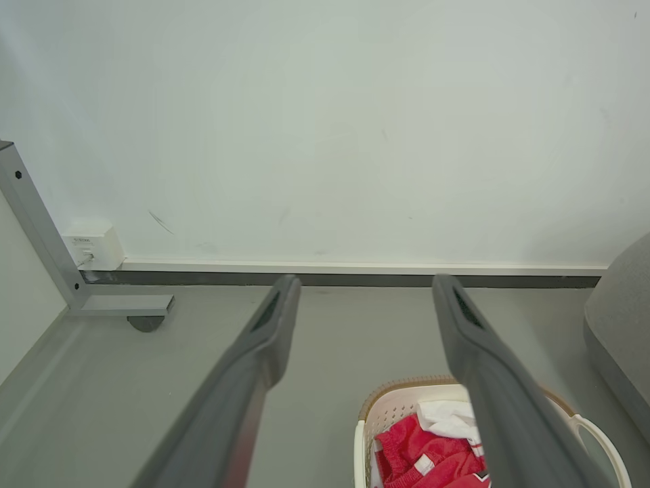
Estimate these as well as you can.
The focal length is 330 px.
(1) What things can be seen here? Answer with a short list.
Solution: Basket, red and white fabric, gripper fingers, white box, wall, floor
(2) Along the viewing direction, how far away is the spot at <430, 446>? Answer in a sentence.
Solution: It's about 41.4 cm away.
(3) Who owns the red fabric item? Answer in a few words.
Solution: Can't tell from the photo
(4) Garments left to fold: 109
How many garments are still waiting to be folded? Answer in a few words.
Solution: 109 garments
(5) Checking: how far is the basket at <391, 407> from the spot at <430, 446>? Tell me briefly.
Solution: Just about 7.1 cm.
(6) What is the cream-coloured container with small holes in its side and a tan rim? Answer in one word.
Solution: Basket
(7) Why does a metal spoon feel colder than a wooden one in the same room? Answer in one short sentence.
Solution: Metal conducts heat away from your hand faster than wood does.
